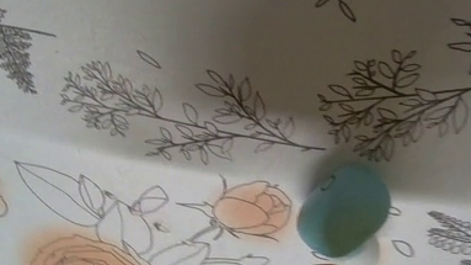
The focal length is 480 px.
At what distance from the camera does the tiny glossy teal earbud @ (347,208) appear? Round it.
That's 10 cm.
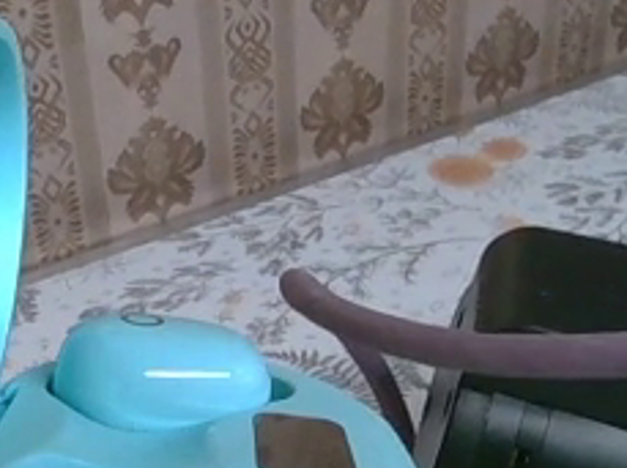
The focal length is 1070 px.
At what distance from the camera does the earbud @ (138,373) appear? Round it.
That's 10 cm.
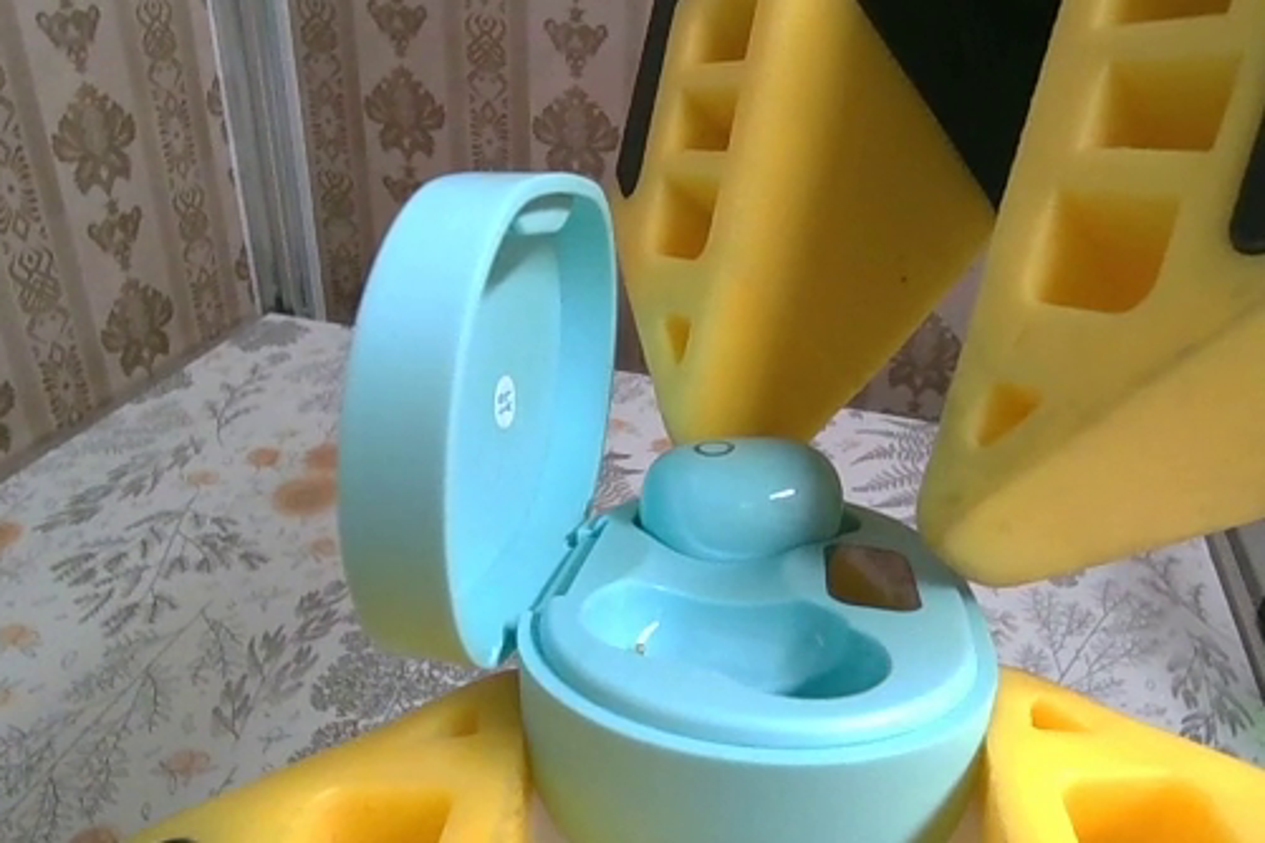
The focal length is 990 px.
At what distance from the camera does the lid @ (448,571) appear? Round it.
That's 7 cm.
